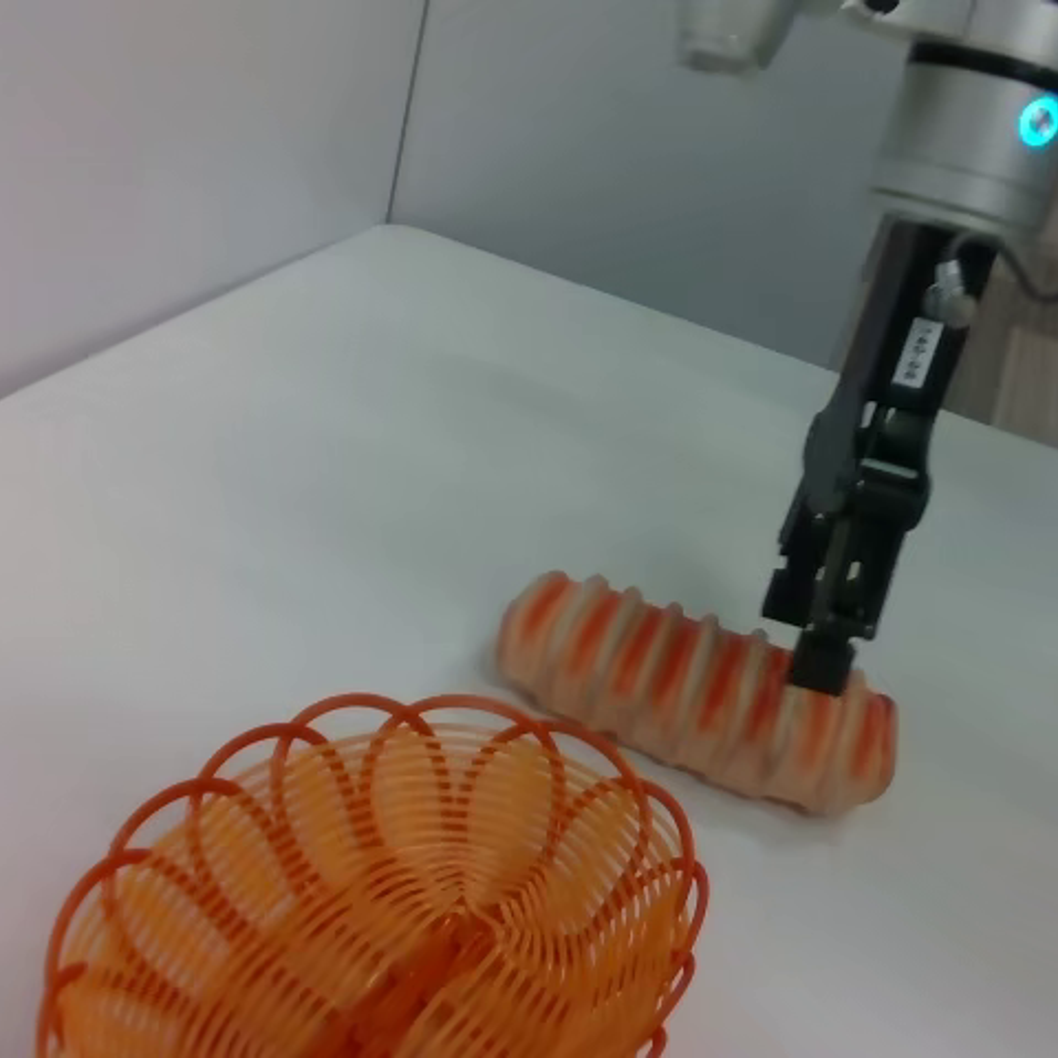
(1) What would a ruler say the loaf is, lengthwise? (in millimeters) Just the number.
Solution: 140
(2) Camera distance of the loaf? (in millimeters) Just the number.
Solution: 447
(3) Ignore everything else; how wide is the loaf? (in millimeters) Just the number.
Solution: 53
